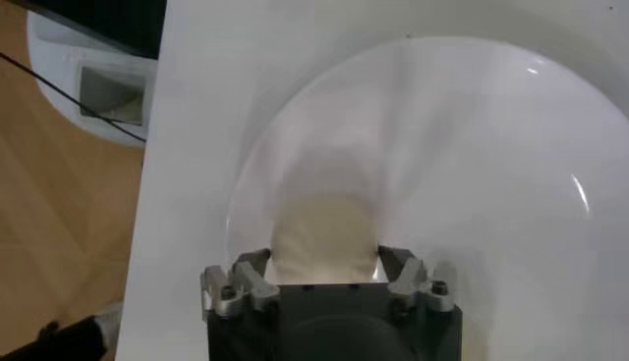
I'm wondering how far the spot at pixel (x=195, y=187) is from the spot at pixel (x=378, y=334). (Unit: centimeters)
19.7
Is the spot at pixel (x=378, y=334) less than 6.4cm out from the lens?
no
Guess how far the spot at pixel (x=479, y=102) is from the lens. (Unit: centimeters)
23.9
Depth estimate for the spot at pixel (x=170, y=236), please. (Unit: centimeters)
27.0
Estimate the distance that separates the spot at pixel (x=479, y=102) and the spot at pixel (x=174, y=122). (Unit: centimeters)
24.2
